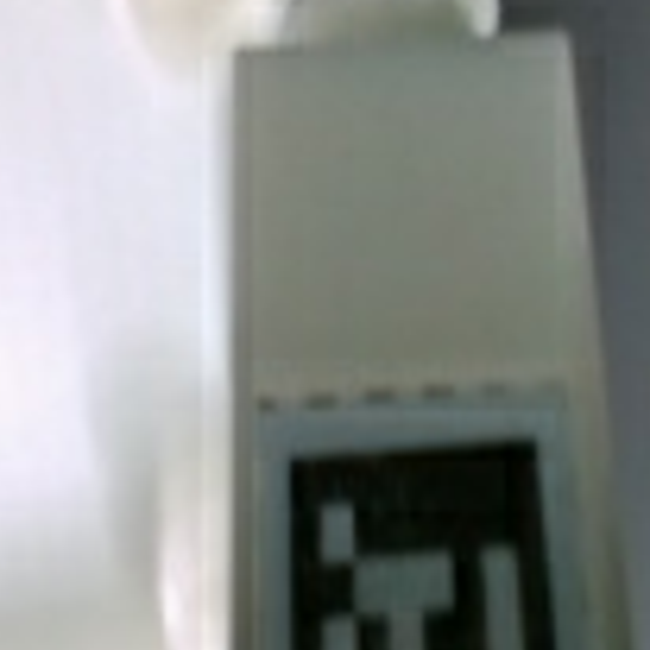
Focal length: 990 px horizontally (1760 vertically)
If you stretched a string from the point at (640, 255) straight to the point at (596, 3), how long would it be? Answer in metres. -> 0.060 meters.
Determine whether the point at (634, 407) is positioned at a distance of less than 0.1 meters from the camera. -> Nope.
What's the length of the vector from the point at (634, 407) to the point at (627, 85)? Answer in metres. -> 0.080 meters.
How far does the point at (627, 53) lie from the point of view of this shot? Answer in metres. -> 0.260 meters.
